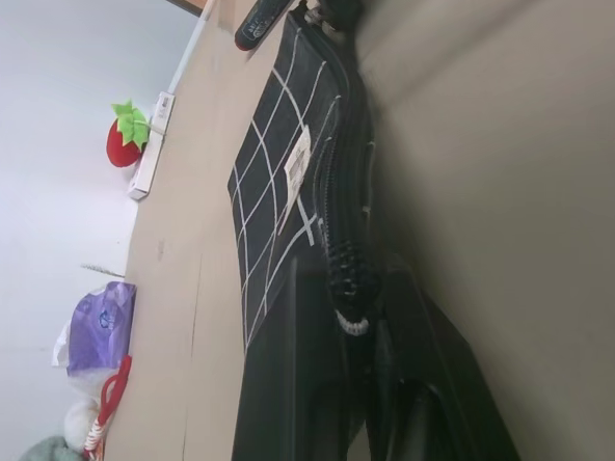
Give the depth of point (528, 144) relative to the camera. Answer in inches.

That's 3.8 in.

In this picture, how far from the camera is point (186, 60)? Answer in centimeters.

It's roughly 72.1 cm from the lens.

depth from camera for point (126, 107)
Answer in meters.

Estimated at 0.690 m.

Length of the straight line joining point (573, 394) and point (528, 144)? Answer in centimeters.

~5.5 cm

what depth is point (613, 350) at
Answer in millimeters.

About 70 mm.

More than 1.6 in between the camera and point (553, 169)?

yes

